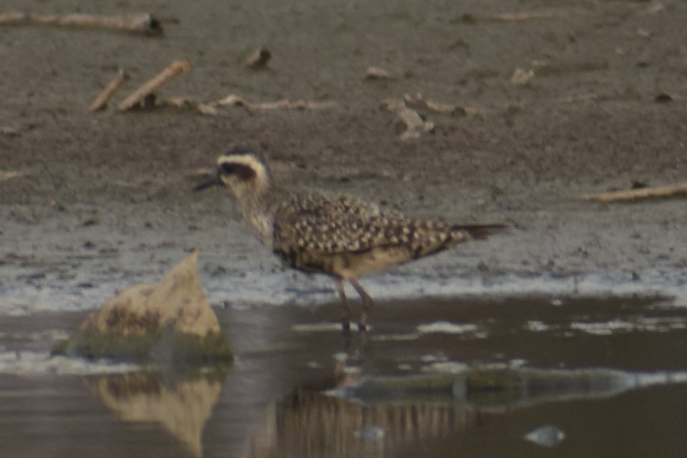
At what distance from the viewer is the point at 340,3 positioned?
17.4 meters

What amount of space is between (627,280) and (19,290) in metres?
3.25

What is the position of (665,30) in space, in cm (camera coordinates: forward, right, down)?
(1689, 285, -175)

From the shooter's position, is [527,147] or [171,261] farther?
[527,147]

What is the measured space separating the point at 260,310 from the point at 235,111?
187 inches

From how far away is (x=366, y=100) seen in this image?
48.1 ft

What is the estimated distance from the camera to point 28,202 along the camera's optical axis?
12.3 metres

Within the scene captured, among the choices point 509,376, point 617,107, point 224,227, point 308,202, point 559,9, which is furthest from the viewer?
point 559,9

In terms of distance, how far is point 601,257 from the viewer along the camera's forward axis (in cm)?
1089

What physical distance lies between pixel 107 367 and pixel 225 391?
2.35 ft

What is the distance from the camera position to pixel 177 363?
319 inches

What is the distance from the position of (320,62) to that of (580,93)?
2156mm

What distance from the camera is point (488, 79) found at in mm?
15453

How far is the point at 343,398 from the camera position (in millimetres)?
7352

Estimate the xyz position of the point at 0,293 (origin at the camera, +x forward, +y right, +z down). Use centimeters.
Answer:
(1005, -180, 34)

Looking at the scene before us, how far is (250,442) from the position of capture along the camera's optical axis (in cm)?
662

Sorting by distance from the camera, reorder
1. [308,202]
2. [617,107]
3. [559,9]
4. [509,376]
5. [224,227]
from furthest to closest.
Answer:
[559,9], [617,107], [224,227], [308,202], [509,376]

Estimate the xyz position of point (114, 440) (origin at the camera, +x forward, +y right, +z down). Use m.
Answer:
(6.67, -0.80, 0.74)

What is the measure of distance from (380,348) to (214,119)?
565cm

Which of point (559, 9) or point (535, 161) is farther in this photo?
point (559, 9)

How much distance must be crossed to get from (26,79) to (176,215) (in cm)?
340

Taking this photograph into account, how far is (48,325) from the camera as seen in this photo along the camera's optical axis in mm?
9023

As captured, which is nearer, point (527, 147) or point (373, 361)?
point (373, 361)
